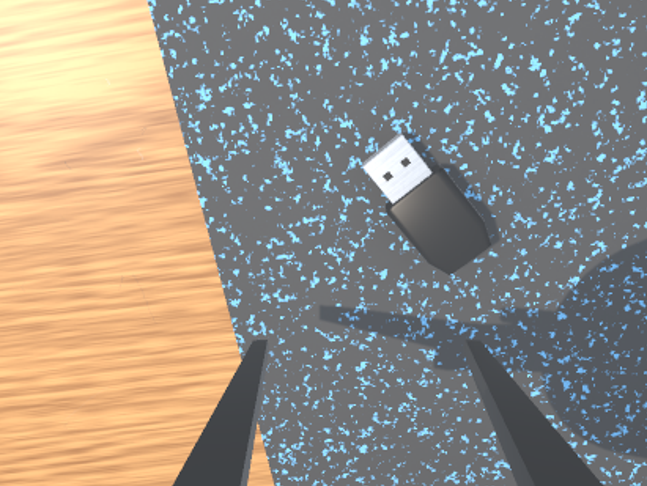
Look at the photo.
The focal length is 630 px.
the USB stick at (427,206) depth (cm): 15.3
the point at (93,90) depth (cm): 15.5
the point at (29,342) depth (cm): 17.8
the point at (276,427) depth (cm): 18.3
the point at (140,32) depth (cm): 15.1
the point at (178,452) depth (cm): 18.8
